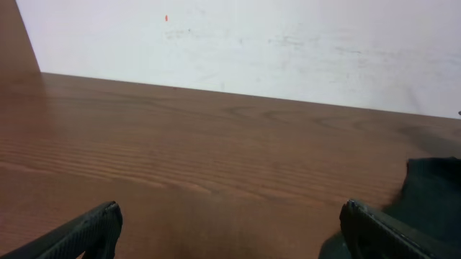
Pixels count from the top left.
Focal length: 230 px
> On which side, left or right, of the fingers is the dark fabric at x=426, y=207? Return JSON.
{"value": "right"}
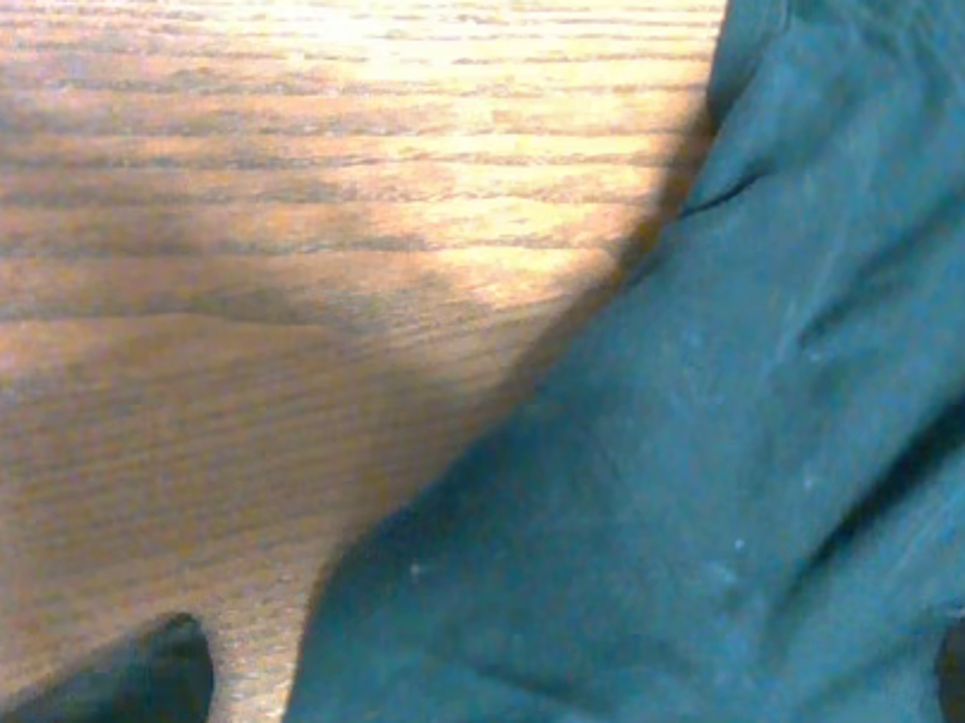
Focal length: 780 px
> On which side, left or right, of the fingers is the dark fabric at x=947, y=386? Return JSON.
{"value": "right"}
